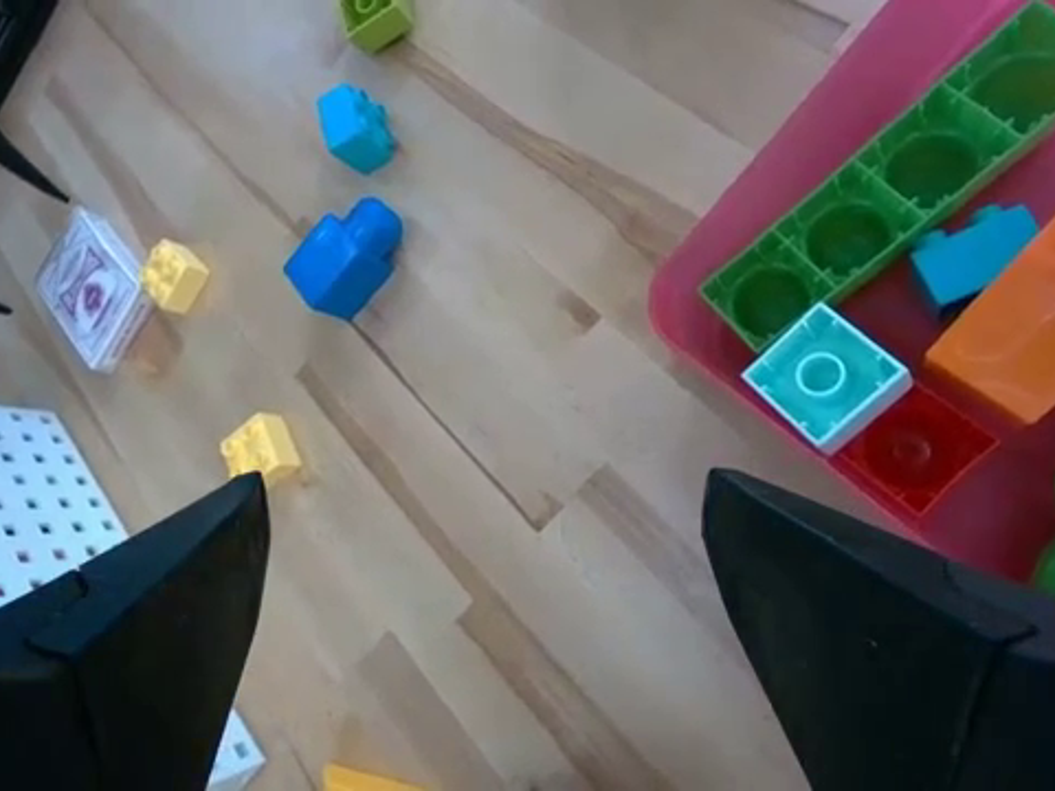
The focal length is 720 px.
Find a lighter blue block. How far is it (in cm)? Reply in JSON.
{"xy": [825, 374], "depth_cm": 20.9}
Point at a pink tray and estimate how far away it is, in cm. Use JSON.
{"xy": [992, 524], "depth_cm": 23.0}
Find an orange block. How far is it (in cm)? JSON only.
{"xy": [1045, 330], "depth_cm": 18.1}
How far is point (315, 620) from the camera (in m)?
0.364
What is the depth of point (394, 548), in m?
0.346
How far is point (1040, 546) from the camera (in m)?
0.223
